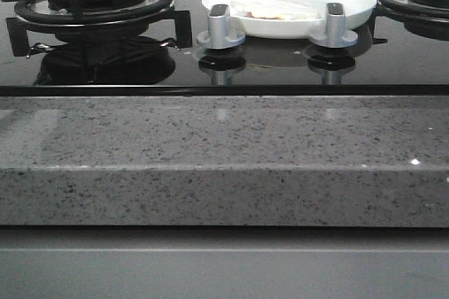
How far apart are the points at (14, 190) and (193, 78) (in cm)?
63.4
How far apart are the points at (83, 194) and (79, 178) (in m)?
0.010
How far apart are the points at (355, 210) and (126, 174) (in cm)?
12.6
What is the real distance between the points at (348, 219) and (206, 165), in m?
0.085
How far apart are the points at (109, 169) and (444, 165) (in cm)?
17.8
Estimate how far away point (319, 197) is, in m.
0.238
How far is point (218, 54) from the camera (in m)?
0.361
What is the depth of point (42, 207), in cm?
24.3
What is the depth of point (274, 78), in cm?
86.5
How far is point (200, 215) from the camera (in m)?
0.244
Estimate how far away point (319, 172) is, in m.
0.232
